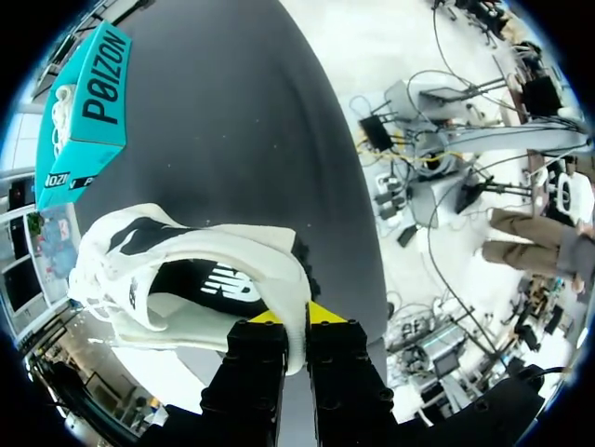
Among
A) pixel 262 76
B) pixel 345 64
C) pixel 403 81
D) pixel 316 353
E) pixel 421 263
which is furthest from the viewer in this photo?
pixel 421 263

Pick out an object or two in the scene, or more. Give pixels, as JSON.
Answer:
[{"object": "dark insole", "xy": [224, 284]}, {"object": "sneaker", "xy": [186, 278]}, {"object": "teal box", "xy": [88, 101]}]

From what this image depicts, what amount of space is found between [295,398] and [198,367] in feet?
1.056

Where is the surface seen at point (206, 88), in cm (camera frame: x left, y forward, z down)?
(16.0, 25.3, -24.5)

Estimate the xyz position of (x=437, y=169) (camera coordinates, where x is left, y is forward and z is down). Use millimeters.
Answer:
(-717, 792, -301)

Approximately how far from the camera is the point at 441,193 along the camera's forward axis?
0.760 metres

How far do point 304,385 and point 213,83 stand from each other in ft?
2.311

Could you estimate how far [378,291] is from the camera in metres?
0.347

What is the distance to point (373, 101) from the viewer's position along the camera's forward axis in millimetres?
860

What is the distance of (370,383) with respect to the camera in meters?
0.052

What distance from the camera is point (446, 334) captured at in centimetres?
114.8

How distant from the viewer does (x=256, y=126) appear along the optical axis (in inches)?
10.85

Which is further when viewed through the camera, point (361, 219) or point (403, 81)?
point (403, 81)

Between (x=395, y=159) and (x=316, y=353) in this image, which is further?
(x=395, y=159)

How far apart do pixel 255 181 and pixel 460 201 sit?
1038mm

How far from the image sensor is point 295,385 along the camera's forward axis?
1.304ft

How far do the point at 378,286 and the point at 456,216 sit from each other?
2.699 ft

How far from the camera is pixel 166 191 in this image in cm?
28.6
